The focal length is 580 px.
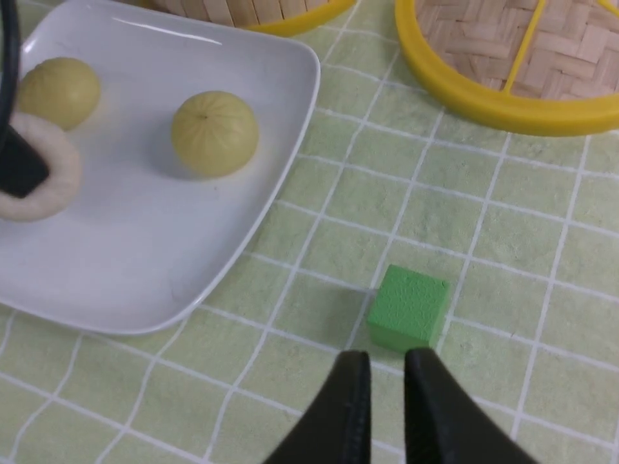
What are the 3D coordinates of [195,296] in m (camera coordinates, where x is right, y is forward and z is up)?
(-0.065, 0.339, -0.037)

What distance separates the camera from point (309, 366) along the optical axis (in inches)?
12.57

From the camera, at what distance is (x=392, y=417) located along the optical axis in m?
0.297

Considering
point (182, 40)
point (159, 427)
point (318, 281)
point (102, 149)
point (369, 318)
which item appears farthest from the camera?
point (182, 40)

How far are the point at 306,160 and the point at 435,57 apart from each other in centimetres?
11.6

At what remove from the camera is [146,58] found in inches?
18.07

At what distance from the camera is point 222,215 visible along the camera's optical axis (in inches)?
14.78

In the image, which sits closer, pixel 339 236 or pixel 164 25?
pixel 339 236

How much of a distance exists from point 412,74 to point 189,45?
0.170m

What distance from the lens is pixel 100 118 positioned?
1.426ft

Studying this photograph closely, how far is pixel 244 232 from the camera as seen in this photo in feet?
1.167

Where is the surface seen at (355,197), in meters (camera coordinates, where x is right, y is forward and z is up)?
(0.029, 0.372, 0.022)

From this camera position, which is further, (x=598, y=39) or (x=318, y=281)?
(x=598, y=39)

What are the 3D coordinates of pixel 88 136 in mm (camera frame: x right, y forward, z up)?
(-154, 428, 67)

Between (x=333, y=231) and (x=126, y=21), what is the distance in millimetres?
250

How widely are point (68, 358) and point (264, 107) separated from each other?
204 mm

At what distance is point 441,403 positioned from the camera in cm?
8.9

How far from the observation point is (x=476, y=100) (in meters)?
0.379

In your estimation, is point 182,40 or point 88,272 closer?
point 88,272

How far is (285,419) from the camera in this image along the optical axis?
30.6 cm

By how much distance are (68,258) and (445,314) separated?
0.763 feet

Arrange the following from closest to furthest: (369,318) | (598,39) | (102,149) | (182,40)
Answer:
(369,318), (598,39), (102,149), (182,40)

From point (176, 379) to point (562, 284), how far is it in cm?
22.0
